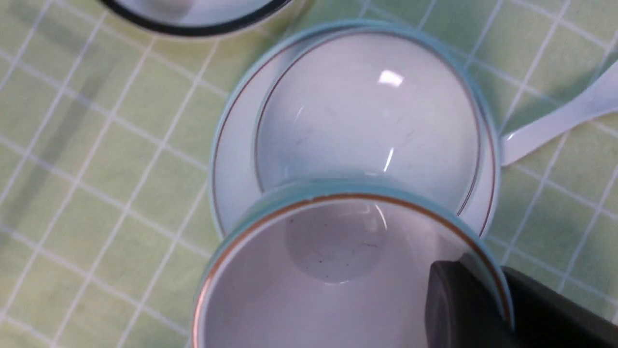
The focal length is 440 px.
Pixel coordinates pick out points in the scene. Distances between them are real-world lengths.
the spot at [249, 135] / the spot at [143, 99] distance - 7.6cm
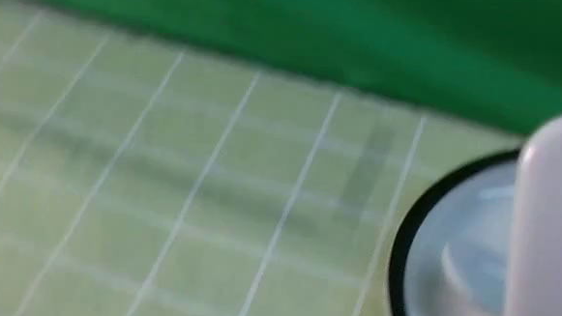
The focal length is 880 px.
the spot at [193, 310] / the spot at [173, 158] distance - 9.3cm
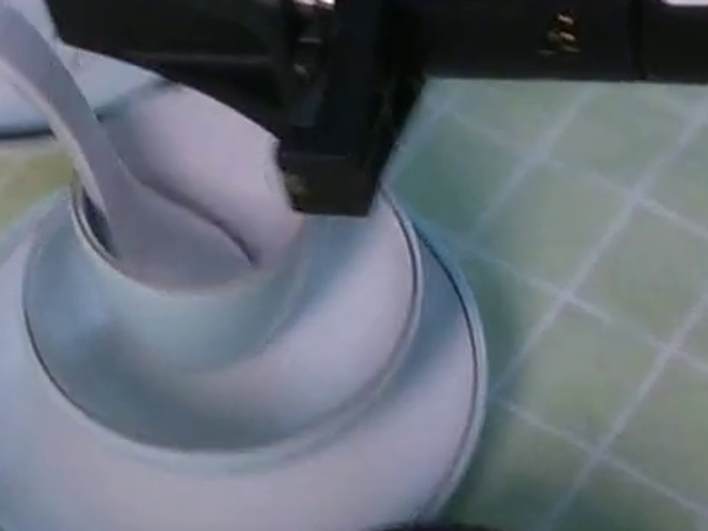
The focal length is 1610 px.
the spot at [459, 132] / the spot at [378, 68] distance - 24.4cm
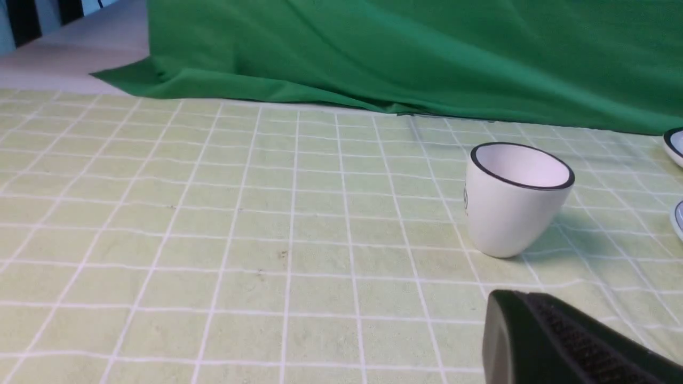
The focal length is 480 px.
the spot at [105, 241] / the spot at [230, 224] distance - 9.0cm
